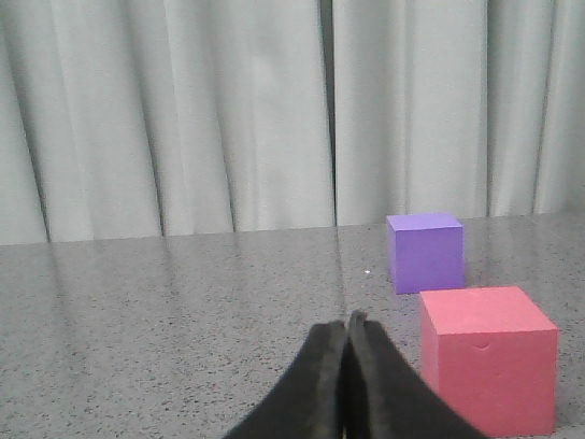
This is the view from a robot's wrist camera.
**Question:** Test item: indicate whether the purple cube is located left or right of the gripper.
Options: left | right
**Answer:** right

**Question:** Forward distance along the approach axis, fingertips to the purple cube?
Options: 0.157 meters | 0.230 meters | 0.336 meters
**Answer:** 0.336 meters

